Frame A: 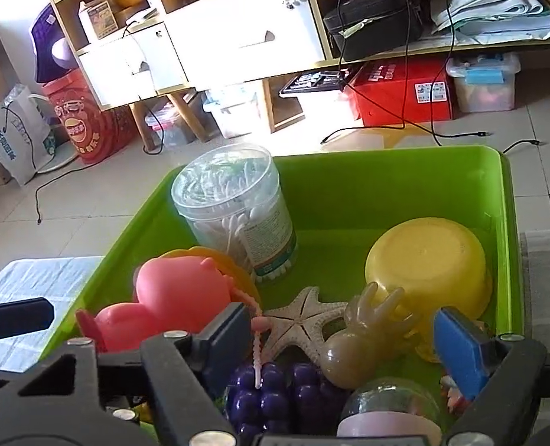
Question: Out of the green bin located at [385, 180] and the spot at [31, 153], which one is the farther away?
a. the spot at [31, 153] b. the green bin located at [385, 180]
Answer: a.

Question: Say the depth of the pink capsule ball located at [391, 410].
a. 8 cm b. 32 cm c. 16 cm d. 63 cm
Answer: c.

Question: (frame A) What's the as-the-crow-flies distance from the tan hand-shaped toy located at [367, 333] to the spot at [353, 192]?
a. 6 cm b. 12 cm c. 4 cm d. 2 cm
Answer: b.

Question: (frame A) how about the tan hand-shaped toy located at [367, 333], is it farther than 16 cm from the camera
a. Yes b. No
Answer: a.

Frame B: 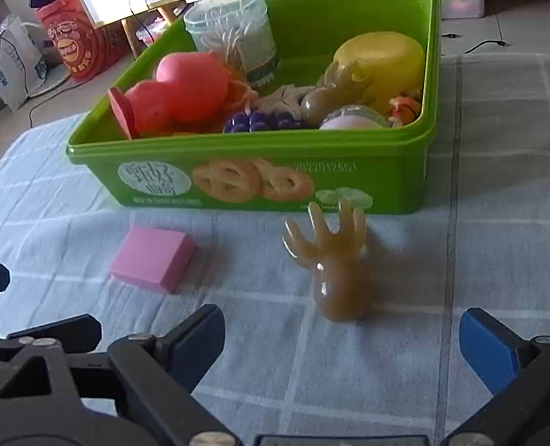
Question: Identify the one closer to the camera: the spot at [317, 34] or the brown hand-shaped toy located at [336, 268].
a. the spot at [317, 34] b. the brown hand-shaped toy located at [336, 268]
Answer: b.

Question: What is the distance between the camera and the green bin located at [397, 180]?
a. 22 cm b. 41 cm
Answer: a.

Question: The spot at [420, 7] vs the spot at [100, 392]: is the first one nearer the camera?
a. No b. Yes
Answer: a.

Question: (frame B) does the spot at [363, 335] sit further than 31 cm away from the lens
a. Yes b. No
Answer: b.

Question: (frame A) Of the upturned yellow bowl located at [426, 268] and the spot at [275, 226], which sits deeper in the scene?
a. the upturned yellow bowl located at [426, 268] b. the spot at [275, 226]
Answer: b.

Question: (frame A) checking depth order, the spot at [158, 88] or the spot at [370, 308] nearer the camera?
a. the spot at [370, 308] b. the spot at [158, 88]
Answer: a.

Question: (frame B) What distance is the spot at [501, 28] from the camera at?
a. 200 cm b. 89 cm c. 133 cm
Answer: b.

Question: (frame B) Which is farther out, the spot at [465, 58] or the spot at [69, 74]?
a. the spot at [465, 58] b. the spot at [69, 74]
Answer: b.

